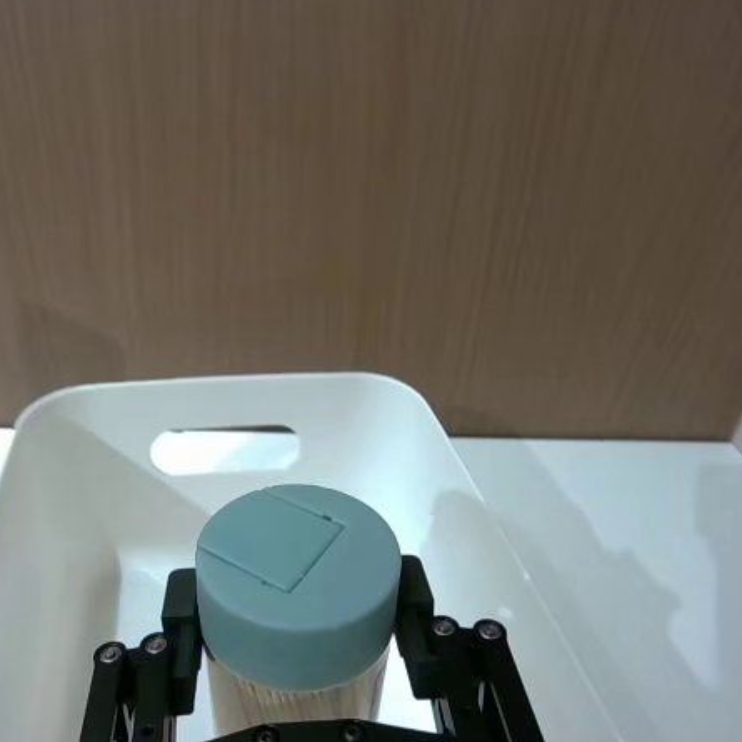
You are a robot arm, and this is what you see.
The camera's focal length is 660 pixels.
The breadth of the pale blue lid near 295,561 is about 4.1cm.
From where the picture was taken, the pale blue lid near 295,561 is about 14.0cm away.
